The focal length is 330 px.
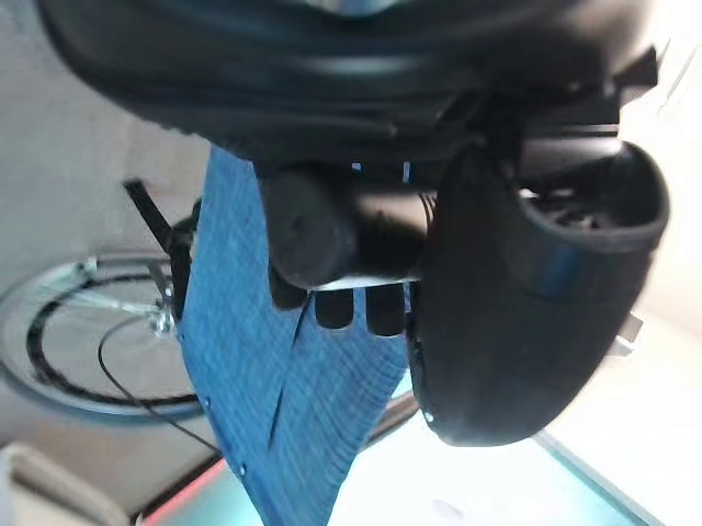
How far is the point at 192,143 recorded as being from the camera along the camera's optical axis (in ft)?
2.479

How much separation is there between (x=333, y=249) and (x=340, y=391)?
0.445 feet

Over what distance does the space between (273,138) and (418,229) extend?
0.132 feet

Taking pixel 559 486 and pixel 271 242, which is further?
pixel 559 486

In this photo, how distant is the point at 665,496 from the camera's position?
3.583ft

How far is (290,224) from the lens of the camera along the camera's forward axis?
0.271 feet

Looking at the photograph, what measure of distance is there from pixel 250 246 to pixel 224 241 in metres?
0.060

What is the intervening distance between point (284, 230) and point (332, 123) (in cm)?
3.2

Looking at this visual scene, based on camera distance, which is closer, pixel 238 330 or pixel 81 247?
pixel 238 330

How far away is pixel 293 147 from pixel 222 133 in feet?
0.045

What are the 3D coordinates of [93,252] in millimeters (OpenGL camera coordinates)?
(-593, 48, -721)

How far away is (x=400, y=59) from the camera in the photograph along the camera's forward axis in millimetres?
51

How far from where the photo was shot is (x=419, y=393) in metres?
0.084

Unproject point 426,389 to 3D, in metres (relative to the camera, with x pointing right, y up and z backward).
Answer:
(0.014, -0.028, -0.080)

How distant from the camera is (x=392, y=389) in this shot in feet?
0.540

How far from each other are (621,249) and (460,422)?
48 mm

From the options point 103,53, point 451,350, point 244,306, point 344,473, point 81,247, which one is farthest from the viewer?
point 81,247

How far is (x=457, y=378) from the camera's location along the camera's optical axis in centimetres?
7.0

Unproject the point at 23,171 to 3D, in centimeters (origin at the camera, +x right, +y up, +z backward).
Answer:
(-61.5, 18.5, -58.7)

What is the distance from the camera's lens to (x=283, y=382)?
0.792 feet

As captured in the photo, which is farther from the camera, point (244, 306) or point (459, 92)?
point (244, 306)

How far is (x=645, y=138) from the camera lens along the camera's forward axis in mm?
1375

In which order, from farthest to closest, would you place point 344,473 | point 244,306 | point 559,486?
1. point 559,486
2. point 244,306
3. point 344,473
